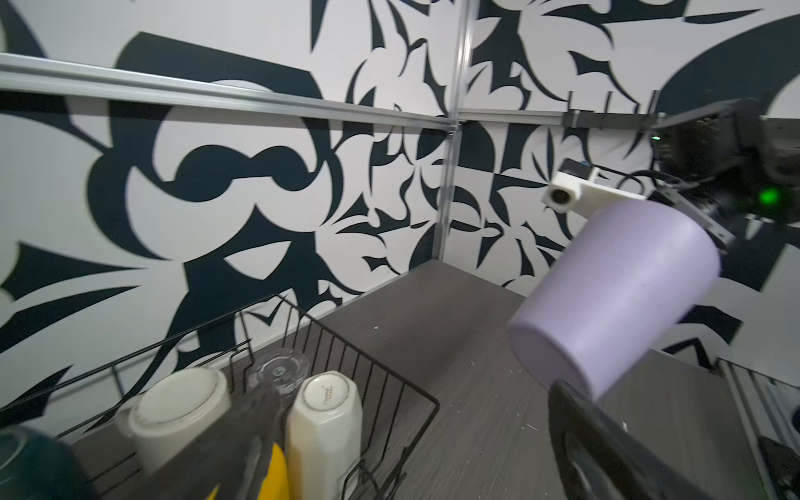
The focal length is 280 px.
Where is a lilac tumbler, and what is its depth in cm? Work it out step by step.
Position in the image: (637, 268)
Edge pixels: (531, 374), (686, 215)
Apparent size = sqrt((686 - 531)^2 + (374 - 215)^2) = 222 px
Real size: about 13.7 cm
Depth = focal length * real size / apparent size = 280 * 13.7 / 222 = 17.3 cm
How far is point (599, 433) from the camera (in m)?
0.070
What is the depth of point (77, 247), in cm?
34.6
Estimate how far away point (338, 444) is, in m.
0.265
